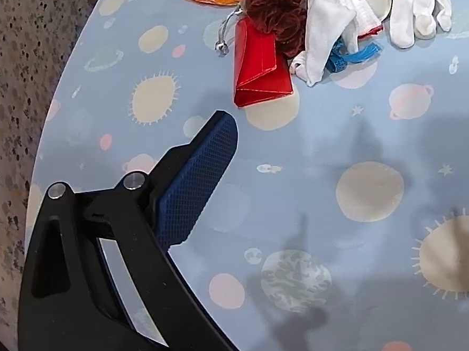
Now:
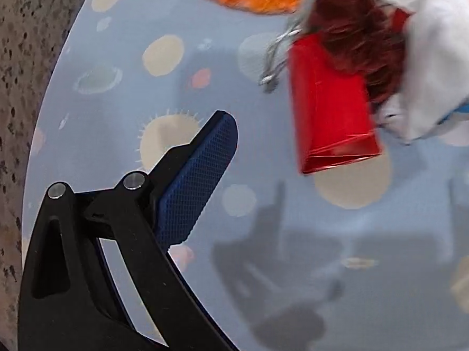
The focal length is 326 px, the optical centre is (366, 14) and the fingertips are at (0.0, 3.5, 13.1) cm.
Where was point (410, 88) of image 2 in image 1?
[307, 42]
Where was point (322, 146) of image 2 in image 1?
[244, 82]
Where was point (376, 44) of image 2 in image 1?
[284, 13]
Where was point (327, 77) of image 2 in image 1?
[252, 36]
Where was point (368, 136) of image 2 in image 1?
[278, 75]
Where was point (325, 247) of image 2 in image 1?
[246, 158]
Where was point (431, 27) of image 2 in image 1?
out of view
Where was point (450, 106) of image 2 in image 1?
[329, 51]
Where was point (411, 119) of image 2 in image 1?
[308, 64]
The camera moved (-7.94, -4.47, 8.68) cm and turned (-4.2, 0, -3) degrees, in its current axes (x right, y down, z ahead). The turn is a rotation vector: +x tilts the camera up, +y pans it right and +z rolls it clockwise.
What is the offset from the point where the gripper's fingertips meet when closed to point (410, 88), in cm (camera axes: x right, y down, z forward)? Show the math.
Match in image 1: (307, 42)
Lens distortion: small
With the camera's turn undone = (307, 42) rotated by (4.2, 0, 3) degrees = (306, 15)
Disparity in x = 306 - 410 = -104 px
Pixels from centre = 306 - 366 = -60 px
Depth = (focal length · move right - pixels from centre · move ahead) / disparity = (326 · (-7.94) - (-60) · 8.68) / (-104) = (-2588.44 - (-520.8)) / (-104) = -2067.64 / (-104) = 19.9 cm
Right of the camera ≈ 2.7 cm
Down from the camera ≈ 4.7 cm
Offset = (right, down, depth) - fingertips = (2.7, 4.7, 19.9) - (0.0, 3.5, 13.1) = (2.7, 1.2, 6.8) cm
Between the fingers? no
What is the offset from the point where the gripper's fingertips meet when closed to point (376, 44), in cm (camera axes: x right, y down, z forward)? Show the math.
Match in image 1: (284, 13)
Lens distortion: small
With the camera's turn undone = (284, 13) rotated by (4.2, 0, 3) degrees = (285, -15)
Disparity in x = 285 - 376 = -91 px
Pixels from centre = 285 - 366 = -81 px
Depth = (focal length · move right - pixels from centre · move ahead) / disparity = (326 · (-7.94) - (-81) · 8.68) / (-91) = (-2588.44 - (-703.08)) / (-91) = -1885.36 / (-91) = 20.7 cm
Right of the camera = (x - centre x) · depth / focal length = (376 - 366) · 20.7 / 326 = 0.6 cm
Down from the camera = (y - centre y) · depth / focal length = (44 - 14) · 20.7 / 326 = 1.9 cm
Offset = (right, down, depth) - fingertips = (0.6, 1.9, 20.7) - (0.0, 3.5, 13.1) = (0.6, -1.6, 7.6) cm
Between the fingers? no
